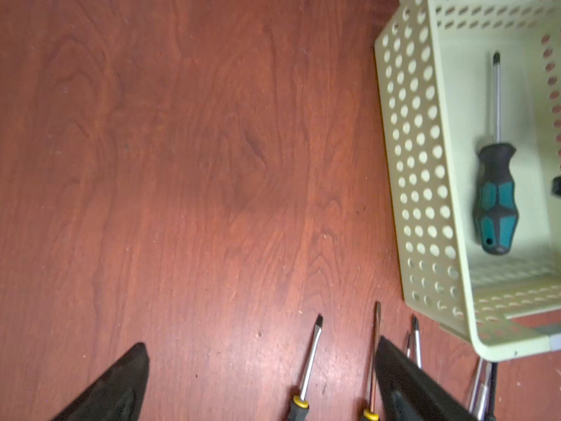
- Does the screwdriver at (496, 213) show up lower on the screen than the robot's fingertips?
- no
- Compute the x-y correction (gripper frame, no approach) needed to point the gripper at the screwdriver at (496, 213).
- right 239 mm, down 25 mm
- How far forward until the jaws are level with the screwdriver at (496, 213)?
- 154 mm
